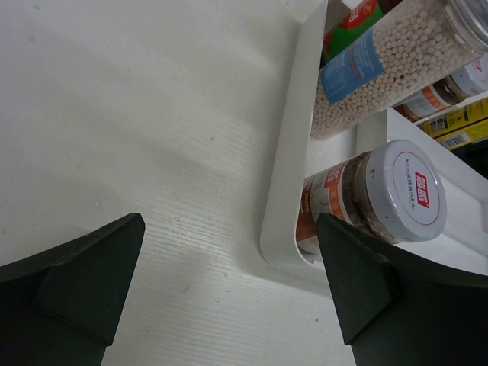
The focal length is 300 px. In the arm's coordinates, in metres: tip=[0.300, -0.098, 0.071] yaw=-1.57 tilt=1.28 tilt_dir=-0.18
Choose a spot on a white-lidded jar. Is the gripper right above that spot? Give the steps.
White-lidded jar: pixel (385, 191)
Spot straight below the gripper: (185, 238)
Offset right in the image ≈ 0.076 m
Offset up in the image ≈ 0.016 m
Image right, in the arm's axes = (cos(yaw), sin(yaw)) = (cos(-1.57), sin(-1.57)) = (0.001, -1.000)
Image up, in the arm's axes = (-sin(yaw), cos(yaw)) = (1.000, 0.001)
Move = offset right · image right + offset up · image up = 0.076 · (0.001, -1.000) + 0.016 · (1.000, 0.001) = (0.016, -0.076) m
New position = tip + move = (0.300, -0.098) + (0.016, -0.076) = (0.316, -0.174) m
Distance to move = √(0.016² + (-0.076)²) = 0.078 m
Lined up (within 0.02 m)? 0.078 ≥ 0.02, so no
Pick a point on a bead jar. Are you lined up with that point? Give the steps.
Bead jar: pixel (424, 40)
Spot straight below the gripper: (185, 238)
Offset right in the image ≈ 0.098 m
Offset up in the image ≈ 0.108 m
Image right, in the arm's axes = (cos(yaw), sin(yaw)) = (cos(-1.57), sin(-1.57)) = (0.001, -1.000)
Image up, in the arm's axes = (-sin(yaw), cos(yaw)) = (1.000, 0.001)
Move = offset right · image right + offset up · image up = 0.098 · (0.001, -1.000) + 0.108 · (1.000, 0.001) = (0.108, -0.098) m
New position = tip + move = (0.300, -0.098) + (0.108, -0.098) = (0.408, -0.196) m
Distance to move = √(0.108² + (-0.098)²) = 0.146 m
Lined up (within 0.02 m)? 0.146 ≥ 0.02, so no
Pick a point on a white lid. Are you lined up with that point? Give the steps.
White lid: pixel (404, 184)
Spot straight below the gripper: (185, 238)
Offset right in the image ≈ 0.091 m
Offset up in the image ≈ 0.022 m
Image right, in the arm's axes = (cos(yaw), sin(yaw)) = (cos(-1.57), sin(-1.57)) = (0.001, -1.000)
Image up, in the arm's axes = (-sin(yaw), cos(yaw)) = (1.000, 0.001)
Move = offset right · image right + offset up · image up = 0.091 · (0.001, -1.000) + 0.022 · (1.000, 0.001) = (0.022, -0.091) m
New position = tip + move = (0.300, -0.098) + (0.022, -0.091) = (0.322, -0.189) m
Distance to move = √(0.022² + (-0.091)²) = 0.094 m
Lined up (within 0.02 m)? 0.094 ≥ 0.02, so no
